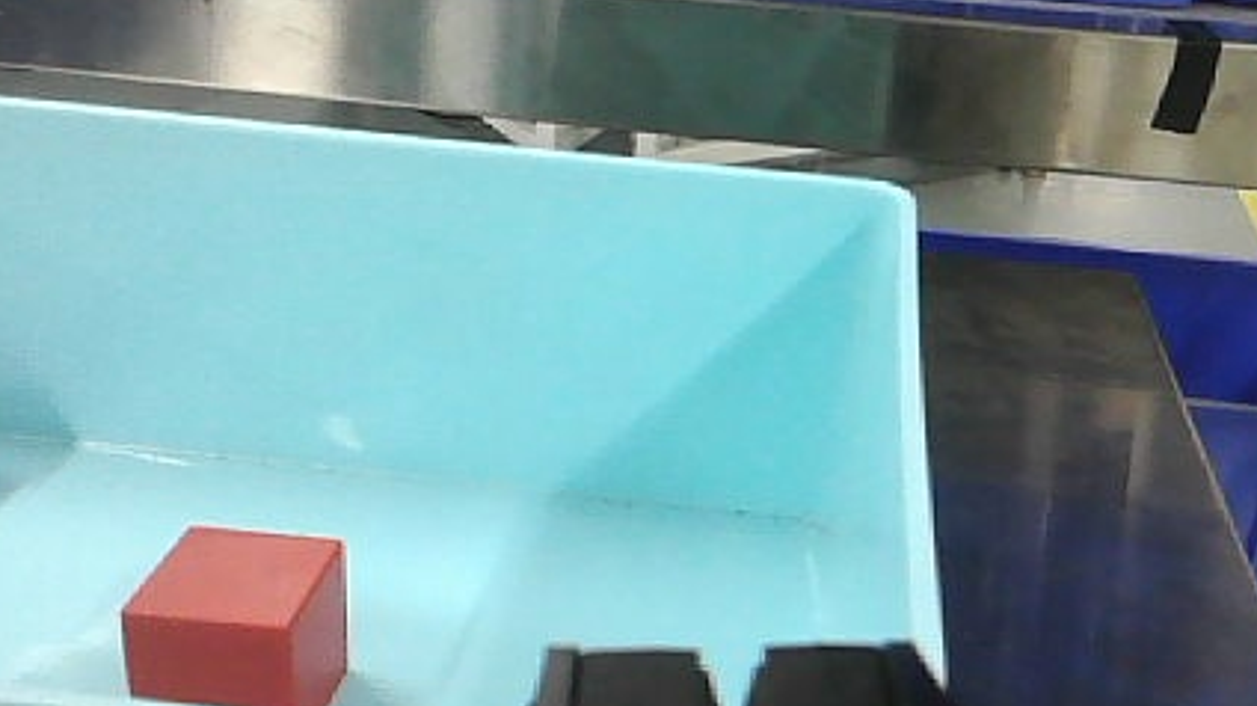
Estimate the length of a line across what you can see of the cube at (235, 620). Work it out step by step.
Real size ≈ 4.9 cm
Endpoints: (123, 609), (347, 631)
Size in the image = √((347 - 123)² + (631 - 609)²) = 225 px
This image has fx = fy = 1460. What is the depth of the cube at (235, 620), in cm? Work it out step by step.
Depth = focal length × real size / size in the image = 1460 × 4.9 / 225 = 31.8 cm
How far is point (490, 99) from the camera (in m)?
0.613
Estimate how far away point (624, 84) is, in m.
0.605
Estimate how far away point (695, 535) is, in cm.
40.3
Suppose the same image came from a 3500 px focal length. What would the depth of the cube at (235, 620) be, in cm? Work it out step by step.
Depth = focal length × real size / size in the image = 3500 × 4.9 / 225 = 76.2 cm
